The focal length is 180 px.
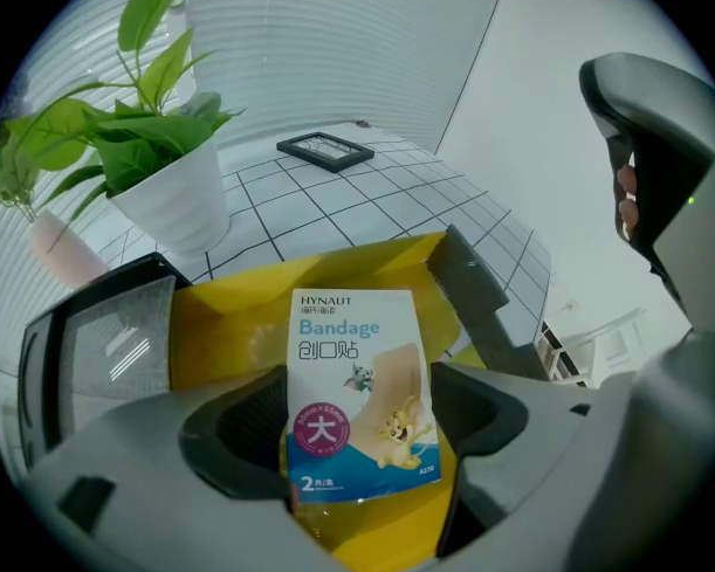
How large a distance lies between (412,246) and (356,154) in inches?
9.43

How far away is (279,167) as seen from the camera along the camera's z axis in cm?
24.3

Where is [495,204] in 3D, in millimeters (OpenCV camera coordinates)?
(294, -175, 298)

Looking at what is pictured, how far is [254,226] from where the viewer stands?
0.177 meters

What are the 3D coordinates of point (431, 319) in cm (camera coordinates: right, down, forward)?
(6.5, 3.0, 14.8)

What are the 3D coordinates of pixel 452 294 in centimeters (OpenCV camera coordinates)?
(8.9, 0.8, 15.5)

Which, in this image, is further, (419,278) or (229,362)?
(419,278)

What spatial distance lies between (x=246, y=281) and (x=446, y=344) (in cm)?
16.1

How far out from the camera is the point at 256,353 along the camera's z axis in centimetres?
11.3

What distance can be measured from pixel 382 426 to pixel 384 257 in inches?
4.65

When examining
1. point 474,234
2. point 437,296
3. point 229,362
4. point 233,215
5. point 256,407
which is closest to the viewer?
point 256,407

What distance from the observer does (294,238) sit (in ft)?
0.579

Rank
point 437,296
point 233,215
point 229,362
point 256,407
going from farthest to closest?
point 233,215 → point 437,296 → point 229,362 → point 256,407

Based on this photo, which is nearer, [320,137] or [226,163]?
[226,163]

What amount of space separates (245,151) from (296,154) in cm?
12.5

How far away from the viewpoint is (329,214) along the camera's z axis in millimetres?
200

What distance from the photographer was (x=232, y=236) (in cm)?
16.7

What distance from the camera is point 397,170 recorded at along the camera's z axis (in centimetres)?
28.5

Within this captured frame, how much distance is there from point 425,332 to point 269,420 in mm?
128

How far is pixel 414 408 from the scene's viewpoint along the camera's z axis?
0.309 ft

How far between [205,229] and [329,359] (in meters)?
0.162

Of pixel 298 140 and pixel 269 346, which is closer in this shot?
pixel 269 346

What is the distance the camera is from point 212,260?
0.150 metres
